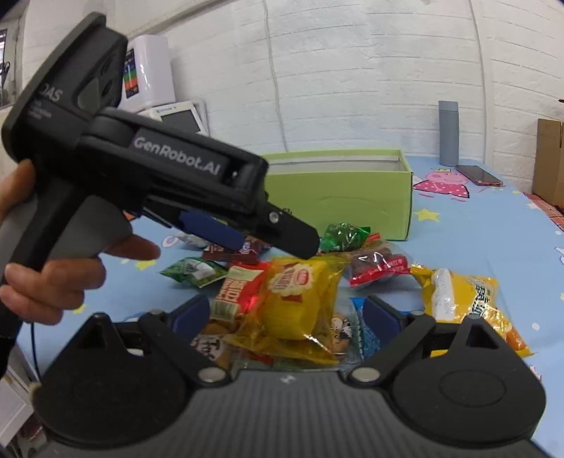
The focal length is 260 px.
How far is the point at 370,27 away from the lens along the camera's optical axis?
589mm

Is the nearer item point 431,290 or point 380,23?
point 431,290

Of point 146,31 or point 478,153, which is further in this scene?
point 146,31

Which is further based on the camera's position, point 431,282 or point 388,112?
point 388,112

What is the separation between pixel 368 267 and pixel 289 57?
779mm

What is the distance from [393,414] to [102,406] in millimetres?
61

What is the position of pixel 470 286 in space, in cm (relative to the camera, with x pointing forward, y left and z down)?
(16.0, -13.5, 3.9)

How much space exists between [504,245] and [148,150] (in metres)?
0.398

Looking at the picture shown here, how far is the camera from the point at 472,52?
50.6cm

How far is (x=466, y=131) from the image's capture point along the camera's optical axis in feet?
2.104

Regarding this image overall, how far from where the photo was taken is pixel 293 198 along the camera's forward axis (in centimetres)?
34.4

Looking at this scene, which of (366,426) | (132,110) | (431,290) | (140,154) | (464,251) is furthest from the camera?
(132,110)

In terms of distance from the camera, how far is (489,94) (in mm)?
550

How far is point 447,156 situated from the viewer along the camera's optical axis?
0.625 m

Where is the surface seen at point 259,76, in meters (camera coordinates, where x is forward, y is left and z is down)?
(0.779, 0.105, -0.538)

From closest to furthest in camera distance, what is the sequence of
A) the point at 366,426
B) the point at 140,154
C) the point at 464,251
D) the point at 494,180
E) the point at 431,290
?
the point at 366,426 → the point at 140,154 → the point at 431,290 → the point at 464,251 → the point at 494,180

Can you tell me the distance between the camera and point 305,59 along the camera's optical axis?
707mm

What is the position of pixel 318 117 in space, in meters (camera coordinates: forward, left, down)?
(0.794, -0.090, -0.380)

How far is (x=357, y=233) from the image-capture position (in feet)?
0.945

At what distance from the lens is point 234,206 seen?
0.322 ft

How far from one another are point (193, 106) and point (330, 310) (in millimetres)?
965

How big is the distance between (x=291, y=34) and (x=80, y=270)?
2.904ft

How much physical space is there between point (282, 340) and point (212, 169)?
122mm
